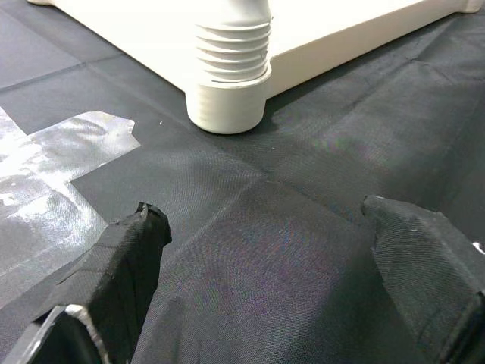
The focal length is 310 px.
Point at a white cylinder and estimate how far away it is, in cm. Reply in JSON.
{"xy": [226, 92], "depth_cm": 18.0}
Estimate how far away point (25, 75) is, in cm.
24.3
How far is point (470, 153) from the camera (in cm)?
20.7
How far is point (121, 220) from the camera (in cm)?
8.8
